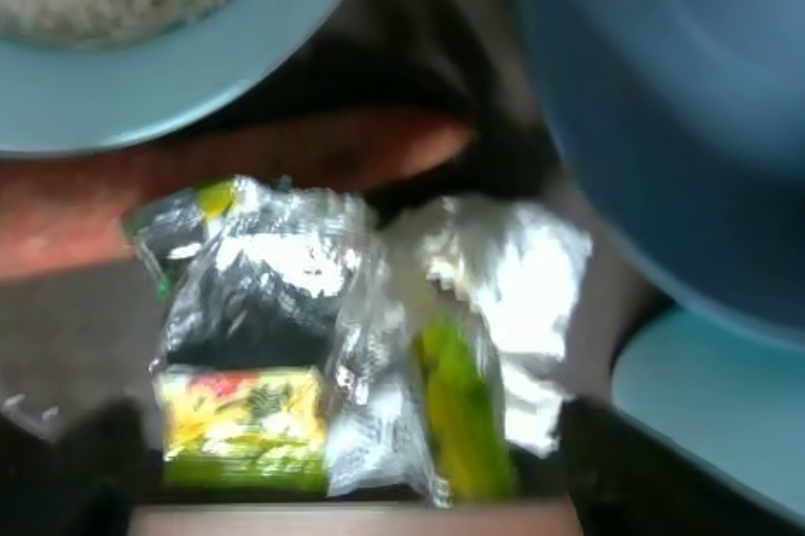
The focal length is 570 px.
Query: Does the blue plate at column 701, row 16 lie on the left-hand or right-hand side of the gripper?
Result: right
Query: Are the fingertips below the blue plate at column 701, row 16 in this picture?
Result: yes
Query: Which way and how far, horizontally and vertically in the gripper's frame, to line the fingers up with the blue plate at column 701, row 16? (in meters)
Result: 0.081 right, 0.059 up
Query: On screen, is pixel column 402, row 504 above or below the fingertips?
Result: below
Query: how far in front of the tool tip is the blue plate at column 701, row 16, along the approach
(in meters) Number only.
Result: 0.064
